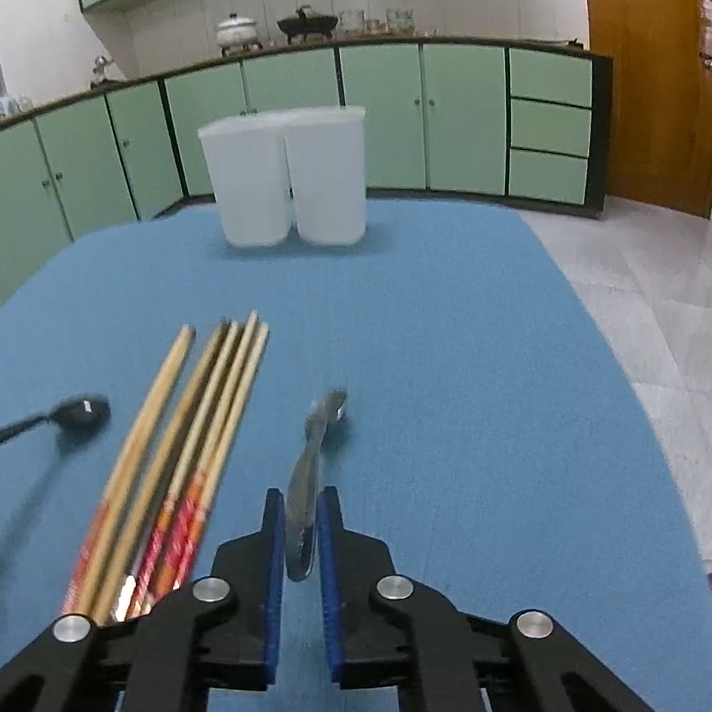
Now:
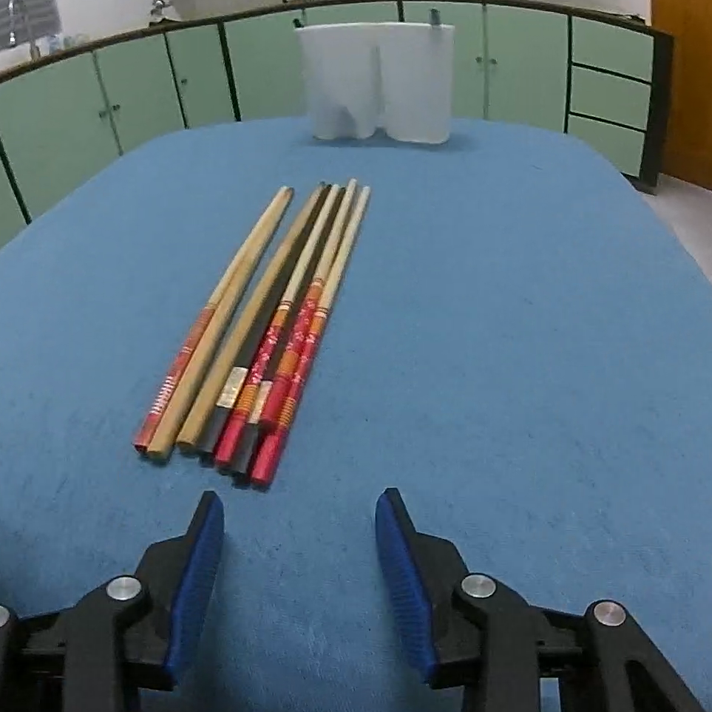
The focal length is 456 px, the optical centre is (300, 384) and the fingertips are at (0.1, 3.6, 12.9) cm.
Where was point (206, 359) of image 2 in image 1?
[103, 562]
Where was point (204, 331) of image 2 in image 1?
[100, 531]
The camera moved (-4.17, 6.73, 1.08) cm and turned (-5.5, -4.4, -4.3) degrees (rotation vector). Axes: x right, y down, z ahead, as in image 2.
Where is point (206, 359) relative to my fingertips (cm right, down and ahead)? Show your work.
In image 1: (103, 562)
Lens distortion: too large to triangulate
Depth by eye ≈ 18.3 cm
Right of the camera = (x - centre x) · depth / focal length = (206 - 300) · 18.3 / 456 = -3.8 cm
Down from the camera = (y - centre y) · depth / focal length = (359 - 384) · 18.3 / 456 = -1.0 cm
Offset = (right, down, depth) - fingertips = (-3.8, -1.0, 18.3) - (0.1, 3.6, 12.9) = (-3.9, -4.6, 5.4) cm
Between the fingers? no
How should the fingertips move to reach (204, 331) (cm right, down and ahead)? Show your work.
In image 1: (100, 531)
Lens distortion: too large to triangulate
Depth by eye ≈ 19.5 cm
Right of the camera = (x - centre x) · depth / focal length = (204 - 300) · 19.5 / 456 = -4.1 cm
Down from the camera = (y - centre y) · depth / focal length = (331 - 384) · 19.5 / 456 = -2.3 cm
Offset = (right, down, depth) - fingertips = (-4.1, -2.3, 19.5) - (0.1, 3.6, 12.9) = (-4.2, -5.9, 6.6) cm
Between the fingers? no
